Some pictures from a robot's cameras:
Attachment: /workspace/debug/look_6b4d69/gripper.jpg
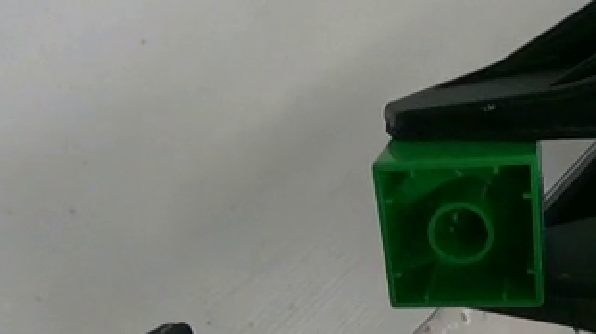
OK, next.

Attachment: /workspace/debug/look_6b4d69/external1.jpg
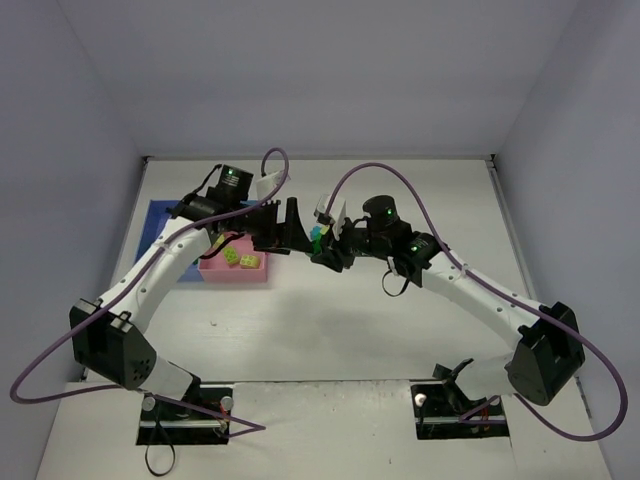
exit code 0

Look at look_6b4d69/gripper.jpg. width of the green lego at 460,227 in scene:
0.03 m
